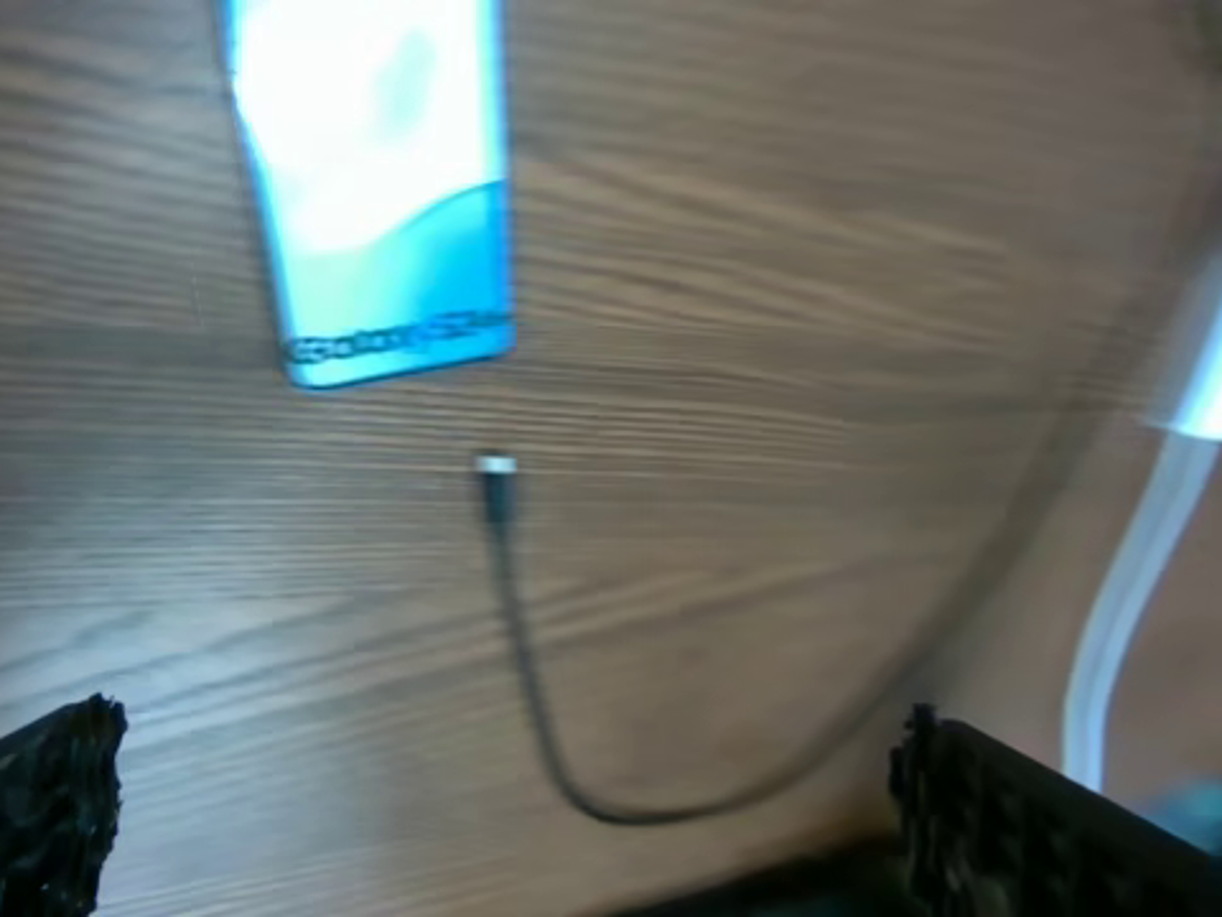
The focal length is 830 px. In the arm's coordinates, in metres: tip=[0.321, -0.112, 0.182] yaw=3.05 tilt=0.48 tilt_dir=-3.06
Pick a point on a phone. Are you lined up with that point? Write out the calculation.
Phone: pixel (360, 75)
Spot straight below the gripper: (233, 366)
Gap right in the image ≈ 0.043 m
Gap up in the image ≈ 0.082 m
Image right, in the arm's axes = (cos(yaw), sin(yaw)) = (cos(3.05), sin(3.05)) = (-0.996, 0.091)
Image up, in the arm's axes = (-sin(yaw), cos(yaw)) = (-0.091, -0.996)
Move = gap right · image right + gap up · image up = 0.043 · (-0.996, 0.091) + 0.082 · (-0.091, -0.996) = (-0.050, -0.078) m
Goal = tip + move = (0.321, -0.112) + (-0.050, -0.078) = (0.271, -0.190) m
Length of the move = √((-0.050)² + (-0.078)²) = 0.093 m
Lined up (within 0.02 m)? 0.093 ≥ 0.02, so no
